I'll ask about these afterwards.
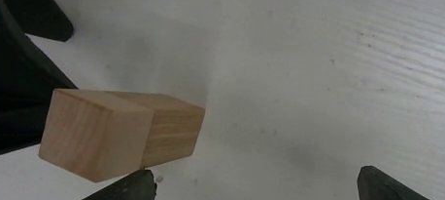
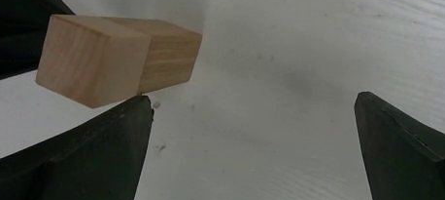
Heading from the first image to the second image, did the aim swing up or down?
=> Down.
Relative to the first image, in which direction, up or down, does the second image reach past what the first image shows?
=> Down.
